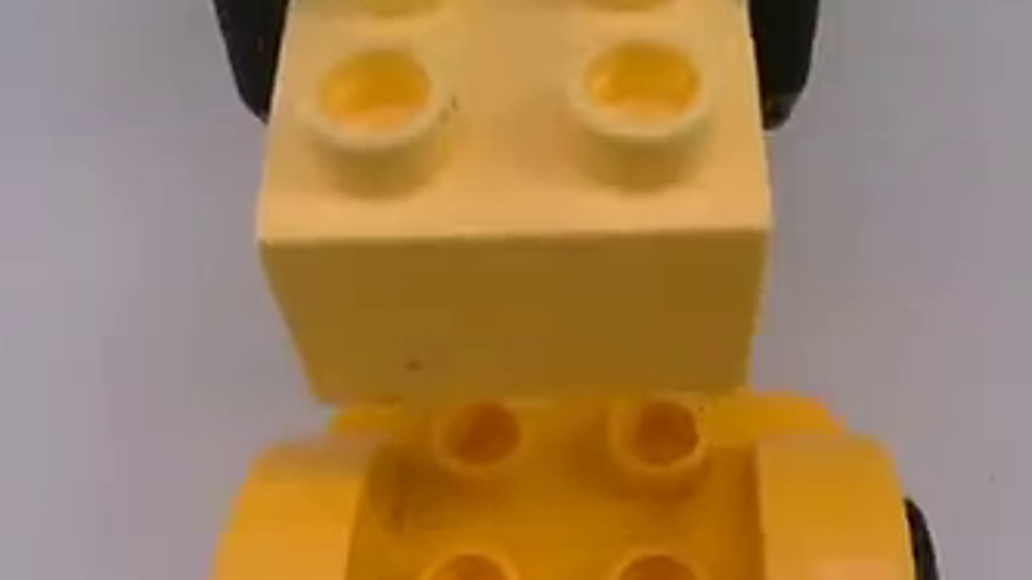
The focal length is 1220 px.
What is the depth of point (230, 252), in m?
0.162
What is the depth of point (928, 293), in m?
0.150
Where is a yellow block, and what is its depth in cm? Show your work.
Pixel: (519, 184)
Edges: (268, 145), (760, 128)
Size in the image = sqrt((760 - 268)**2 + (145 - 128)**2) = 492 px
True size ~ 3.1 cm
Distance from the camera = focal length * true size / size in the image = 1220 * 3.1 / 492 = 7.7 cm
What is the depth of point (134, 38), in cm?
19.1
